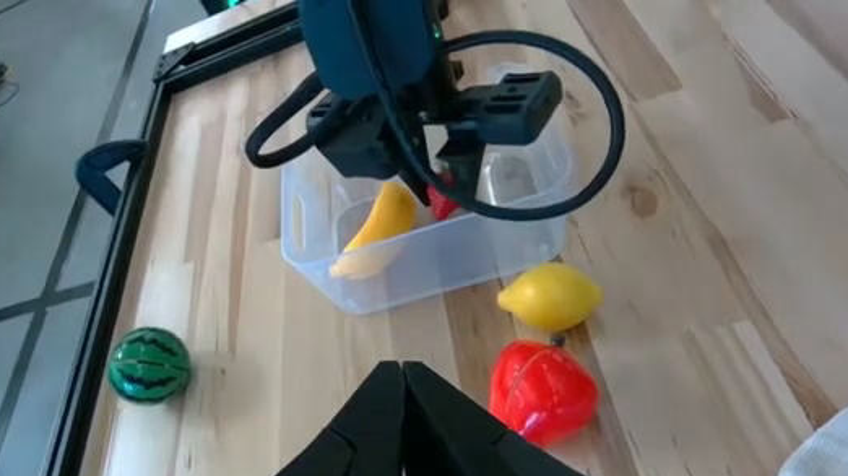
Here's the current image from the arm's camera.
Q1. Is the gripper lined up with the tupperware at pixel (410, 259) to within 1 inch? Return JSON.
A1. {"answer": false}

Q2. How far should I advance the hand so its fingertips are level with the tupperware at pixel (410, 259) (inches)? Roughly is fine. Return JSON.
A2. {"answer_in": 10}

